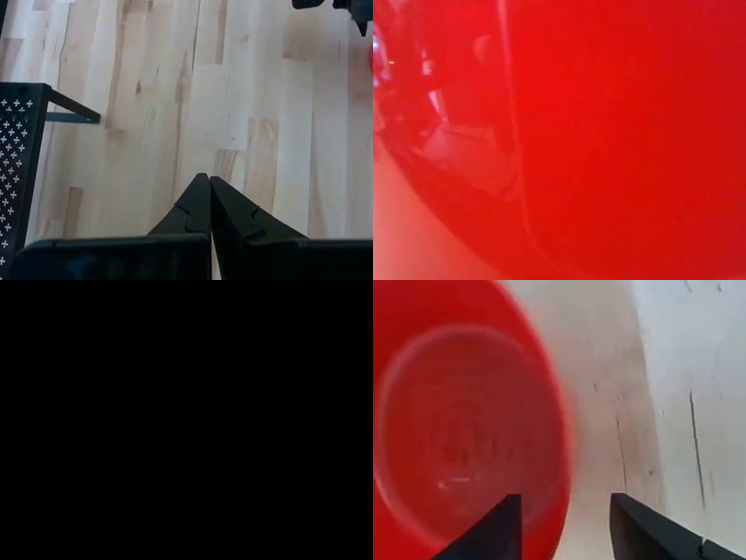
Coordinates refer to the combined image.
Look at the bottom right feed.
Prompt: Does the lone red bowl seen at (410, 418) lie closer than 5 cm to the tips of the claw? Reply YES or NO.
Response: NO

